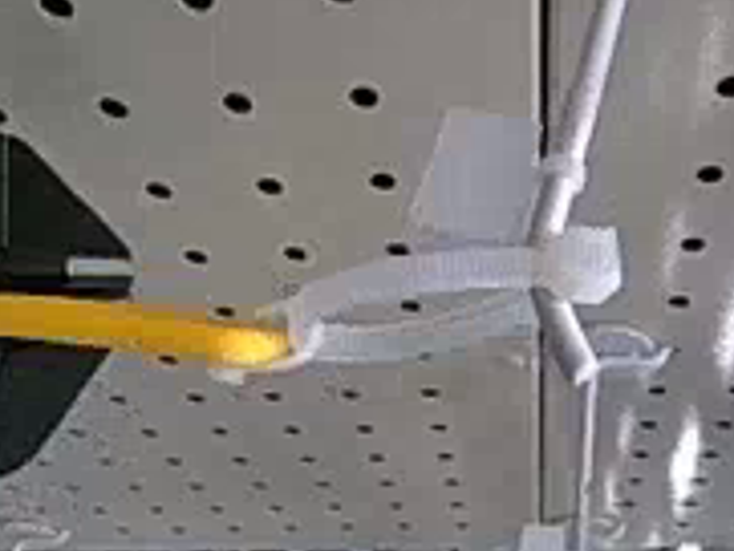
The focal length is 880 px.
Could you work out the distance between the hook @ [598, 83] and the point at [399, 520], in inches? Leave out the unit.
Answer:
14.1
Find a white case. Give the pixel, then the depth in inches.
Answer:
no white case in view
